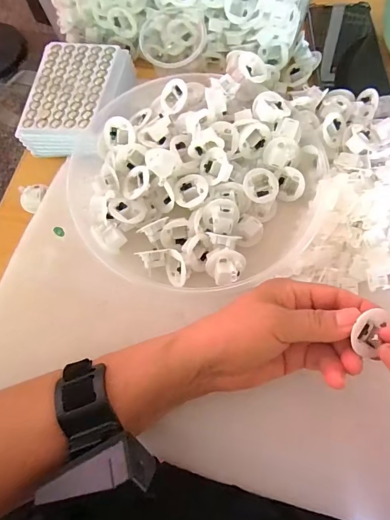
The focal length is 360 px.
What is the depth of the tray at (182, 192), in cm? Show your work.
Opposite edges: (67, 181), (327, 181)
Physical size ≈ 24.3 cm
Size in pixels = 327 − 67 = 260 px
Depth = focal length × physical size ÷ size in pixels = 360 × 24.3 ÷ 260 = 33.6 cm
